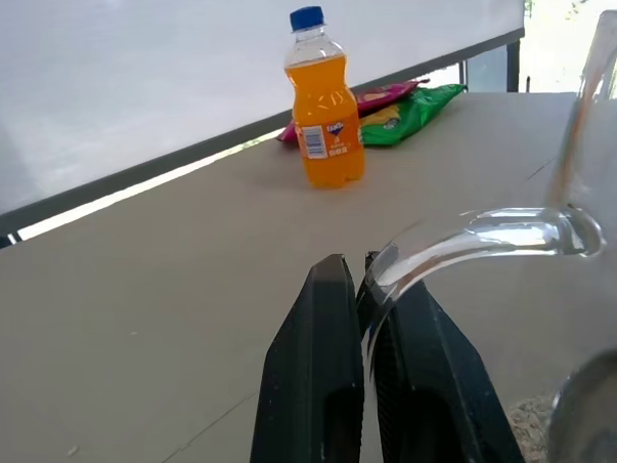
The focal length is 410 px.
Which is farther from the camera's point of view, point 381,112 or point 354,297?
point 381,112

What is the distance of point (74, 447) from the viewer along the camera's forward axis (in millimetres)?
189

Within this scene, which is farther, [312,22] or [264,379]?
[312,22]

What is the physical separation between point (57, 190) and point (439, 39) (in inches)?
39.44

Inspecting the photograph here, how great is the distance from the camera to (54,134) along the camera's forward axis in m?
0.600

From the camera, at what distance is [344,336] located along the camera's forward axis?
0.066 metres

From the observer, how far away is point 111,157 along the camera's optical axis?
0.654m

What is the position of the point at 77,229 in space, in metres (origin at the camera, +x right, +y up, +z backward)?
(-0.274, 0.002, -0.474)

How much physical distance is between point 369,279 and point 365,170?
14.09 inches

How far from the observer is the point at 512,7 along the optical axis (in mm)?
1278

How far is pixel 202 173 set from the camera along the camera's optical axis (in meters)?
0.559

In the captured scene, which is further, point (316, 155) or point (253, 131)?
point (253, 131)

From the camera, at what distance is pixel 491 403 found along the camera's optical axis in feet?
0.197

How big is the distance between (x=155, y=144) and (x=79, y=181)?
0.444ft

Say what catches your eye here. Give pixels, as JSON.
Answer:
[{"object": "little oatmeal", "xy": [533, 421]}]

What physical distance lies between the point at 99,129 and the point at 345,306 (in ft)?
2.231

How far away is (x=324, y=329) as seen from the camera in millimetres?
68

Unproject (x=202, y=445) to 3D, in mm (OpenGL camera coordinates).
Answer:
(-47, -94, -174)
